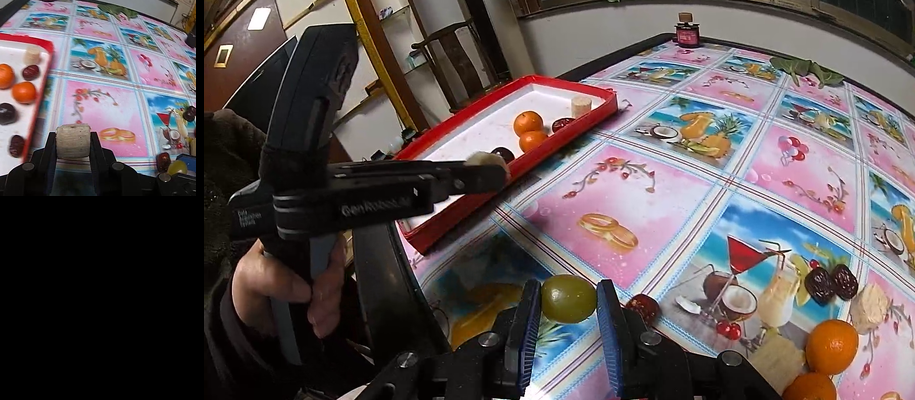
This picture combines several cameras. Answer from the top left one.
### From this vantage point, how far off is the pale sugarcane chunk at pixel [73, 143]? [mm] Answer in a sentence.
In this image, the depth of the pale sugarcane chunk at pixel [73, 143] is roughly 106 millimetres.

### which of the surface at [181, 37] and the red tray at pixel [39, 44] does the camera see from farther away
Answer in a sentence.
Of the surface at [181, 37] and the red tray at pixel [39, 44], the one with the larger depth is the surface at [181, 37].

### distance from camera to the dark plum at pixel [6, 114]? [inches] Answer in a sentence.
The depth of the dark plum at pixel [6, 114] is 6.3 inches.

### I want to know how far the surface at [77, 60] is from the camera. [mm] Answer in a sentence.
Measured from the camera, the surface at [77, 60] is 305 millimetres away.

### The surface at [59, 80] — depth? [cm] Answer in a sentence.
The camera sees the surface at [59, 80] at a depth of 25.3 centimetres.

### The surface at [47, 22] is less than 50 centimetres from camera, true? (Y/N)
Y

